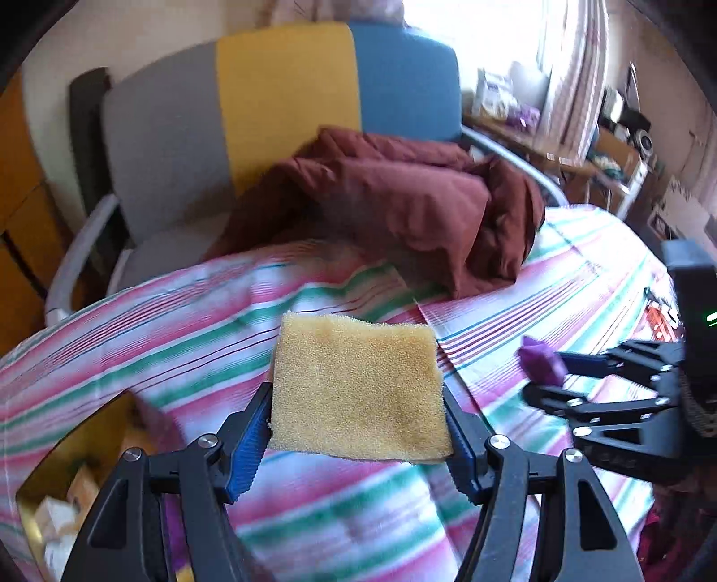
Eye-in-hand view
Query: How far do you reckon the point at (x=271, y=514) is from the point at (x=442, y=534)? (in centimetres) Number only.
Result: 12.0
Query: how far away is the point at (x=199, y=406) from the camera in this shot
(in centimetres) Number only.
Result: 19.1
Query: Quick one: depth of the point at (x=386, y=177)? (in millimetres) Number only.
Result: 258
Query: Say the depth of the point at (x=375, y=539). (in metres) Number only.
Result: 0.136
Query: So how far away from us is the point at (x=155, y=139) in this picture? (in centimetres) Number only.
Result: 48.7
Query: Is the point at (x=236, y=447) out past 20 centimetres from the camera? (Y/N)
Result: N
